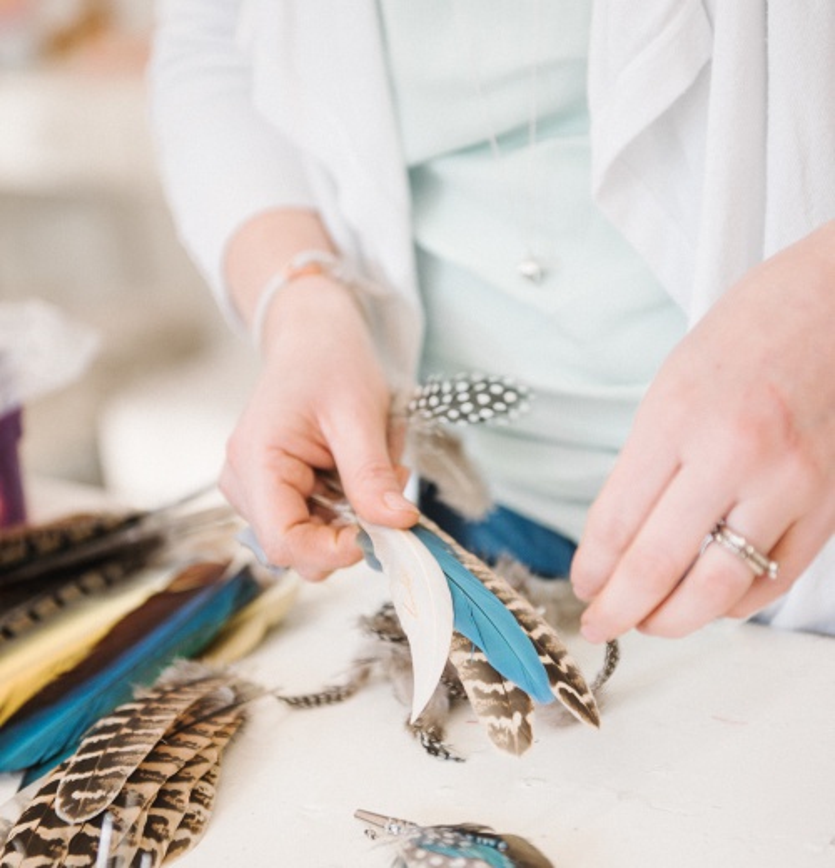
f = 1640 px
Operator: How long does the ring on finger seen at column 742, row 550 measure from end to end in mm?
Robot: around 23 millimeters
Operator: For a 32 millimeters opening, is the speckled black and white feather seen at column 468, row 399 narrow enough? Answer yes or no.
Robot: yes
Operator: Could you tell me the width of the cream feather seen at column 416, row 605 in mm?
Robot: around 19 millimeters
